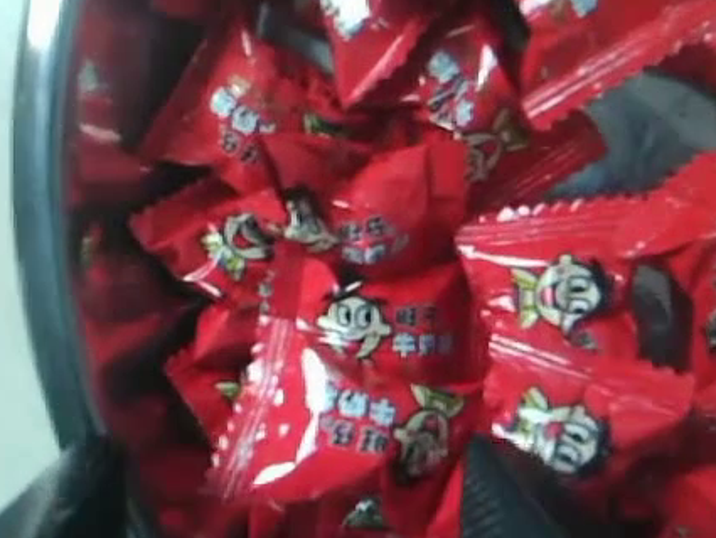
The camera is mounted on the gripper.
closest to cam between point <21, 322> and point <186, 164>? -> The nearer one is point <186, 164>.
Depth of point <635, 24> from the viewer (mm)? -> Approximately 127 mm.
How far off is point <664, 0> from whoever took this picture (mm)? -> Approximately 127 mm.
Judging from the image, how far is point <578, 29> from point <635, 24> (mm)? -> 8 mm
Compute the depth of point <312, 297> in camera coordinates. Answer in mm. -> 138 mm, roughly.
